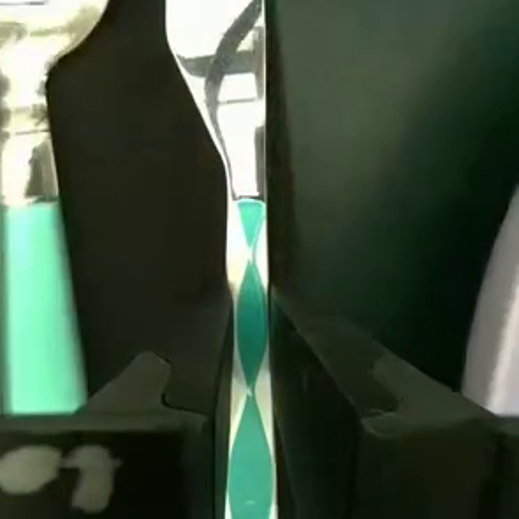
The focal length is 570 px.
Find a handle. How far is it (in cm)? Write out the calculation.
Position in the image: (41, 349)
Endpoints: (1, 308), (73, 307)
Size in the image = √((73 - 1)² + (308 - 307)²) = 72 px
True size ≈ 1.5 cm
Distance from the camera = focal length · true size / size in the image = 570 · 1.5 / 72 = 11.9 cm
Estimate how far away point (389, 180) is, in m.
0.13
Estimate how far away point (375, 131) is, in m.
0.13
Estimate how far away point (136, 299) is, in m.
0.13
